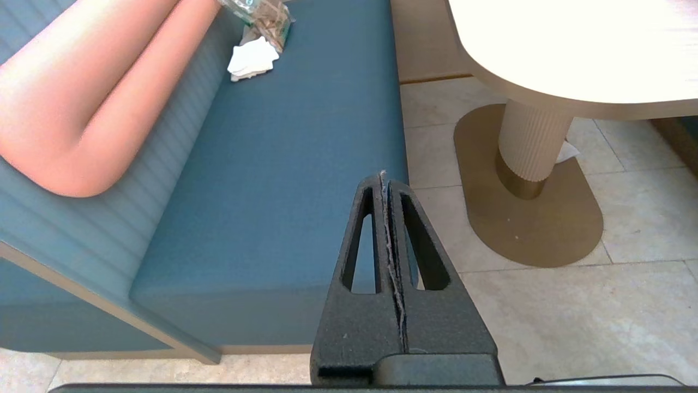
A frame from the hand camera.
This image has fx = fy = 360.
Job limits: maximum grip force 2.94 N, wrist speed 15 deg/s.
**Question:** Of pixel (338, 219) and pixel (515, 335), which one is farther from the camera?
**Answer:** It would be pixel (515, 335).

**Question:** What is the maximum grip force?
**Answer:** The maximum grip force is 2.94 N.

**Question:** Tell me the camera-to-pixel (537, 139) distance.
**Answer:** Depth: 41.7 in.

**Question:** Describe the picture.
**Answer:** A black gripper points toward a blue upholstered bench with a plastic bag and crumpled white paper on it, beside a pale-topped pedestal table on a tiled floor, with bare skin-toned limbs at the upper left.

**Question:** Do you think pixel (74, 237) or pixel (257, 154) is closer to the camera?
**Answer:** pixel (74, 237)

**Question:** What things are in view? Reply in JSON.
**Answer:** ["blue bench seat", "table", "table pedestal", "tiled floor", "bare skin-toned limb", "clear plastic bag", "crumpled white paper", "black gripper"]

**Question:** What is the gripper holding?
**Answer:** Nothing, its jaws are closed.

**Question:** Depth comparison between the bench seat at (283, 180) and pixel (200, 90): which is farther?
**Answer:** Pixel (200, 90) is farther.

